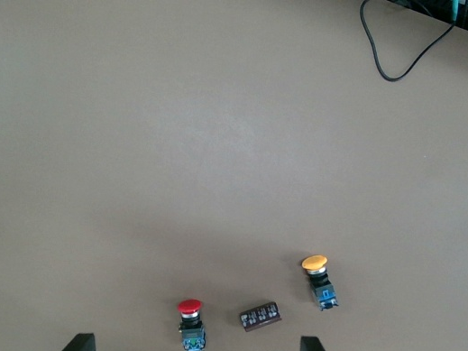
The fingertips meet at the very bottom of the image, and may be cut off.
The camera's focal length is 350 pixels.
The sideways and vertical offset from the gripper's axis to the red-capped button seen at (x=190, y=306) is 3.8 cm to the left and 12.3 cm down.
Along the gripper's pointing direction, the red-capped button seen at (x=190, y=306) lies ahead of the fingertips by 37.3 cm.
